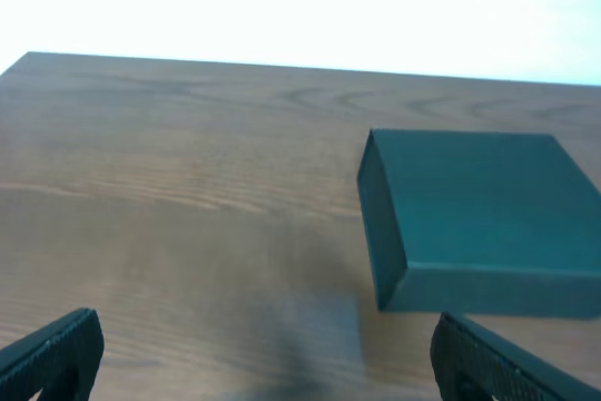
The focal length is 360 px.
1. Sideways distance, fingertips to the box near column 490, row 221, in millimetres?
About 194 mm right.
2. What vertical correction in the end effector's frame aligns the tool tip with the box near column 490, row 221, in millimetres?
You'd move 78 mm down.
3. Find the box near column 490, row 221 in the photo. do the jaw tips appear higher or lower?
In the photo, the jaw tips appear lower than the box near column 490, row 221.
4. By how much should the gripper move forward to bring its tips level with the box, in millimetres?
Around 198 mm forward.
